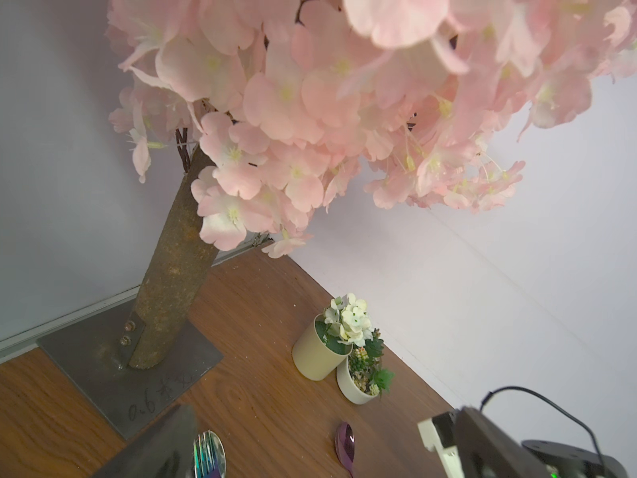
- nearer the camera, the spot at (190, 422) or the spot at (94, 191): spot at (190, 422)
- distance from camera to the spot at (215, 217) (mm): 152
- the spot at (394, 267) depth value (mm): 625
